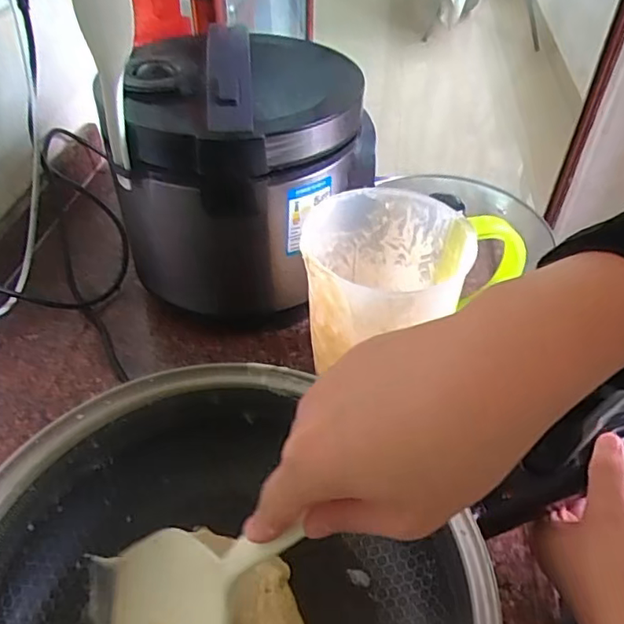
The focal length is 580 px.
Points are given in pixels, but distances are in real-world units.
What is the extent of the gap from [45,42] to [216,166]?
0.40 metres

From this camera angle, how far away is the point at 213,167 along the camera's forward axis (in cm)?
42.6

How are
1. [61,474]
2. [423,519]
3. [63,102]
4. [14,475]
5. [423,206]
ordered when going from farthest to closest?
[63,102]
[423,206]
[61,474]
[14,475]
[423,519]

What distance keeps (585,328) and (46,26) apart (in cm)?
69.9

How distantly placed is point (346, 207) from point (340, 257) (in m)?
0.05

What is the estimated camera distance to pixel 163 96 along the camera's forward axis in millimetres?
470

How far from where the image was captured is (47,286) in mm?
616

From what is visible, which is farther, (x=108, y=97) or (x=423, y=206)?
(x=423, y=206)

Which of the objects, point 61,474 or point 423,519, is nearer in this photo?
point 423,519

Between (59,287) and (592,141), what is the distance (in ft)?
4.87

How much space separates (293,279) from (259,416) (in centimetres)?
16.0

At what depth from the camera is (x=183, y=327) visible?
57.9 centimetres

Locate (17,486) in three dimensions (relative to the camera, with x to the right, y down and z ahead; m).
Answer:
(-0.165, 0.098, 0.323)

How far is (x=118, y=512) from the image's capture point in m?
0.39

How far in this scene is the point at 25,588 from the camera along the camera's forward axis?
0.34 meters

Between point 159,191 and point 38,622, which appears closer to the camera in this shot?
point 38,622

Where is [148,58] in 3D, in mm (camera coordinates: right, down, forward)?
(-144, -224, 510)

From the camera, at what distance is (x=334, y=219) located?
0.48 metres

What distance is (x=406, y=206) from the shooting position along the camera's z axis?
475mm

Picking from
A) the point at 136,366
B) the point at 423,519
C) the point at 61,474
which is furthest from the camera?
the point at 136,366

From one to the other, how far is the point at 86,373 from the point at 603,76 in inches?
60.24

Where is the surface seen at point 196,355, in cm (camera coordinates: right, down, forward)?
(-11.1, 4.2, 55.8)

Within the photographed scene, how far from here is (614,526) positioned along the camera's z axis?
308 mm
